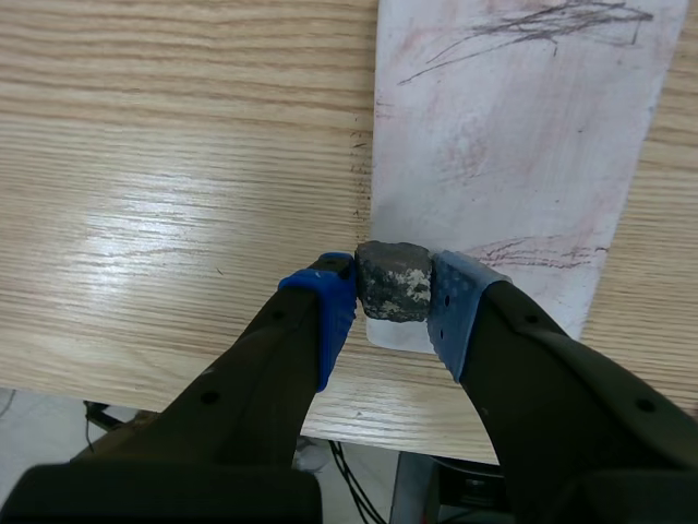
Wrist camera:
- will need to grip the small dark grey mineral, how wide is it
(Unit: inches) A rough figure will do. Answer in a sentence.
- To grasp the small dark grey mineral, the gripper must open about 1in.
- Depth check: which is nearer the camera, the white streak plate or the small dark grey mineral? Answer in a sentence.
- When the white streak plate and the small dark grey mineral are compared by distance to the camera, the closer is the white streak plate.
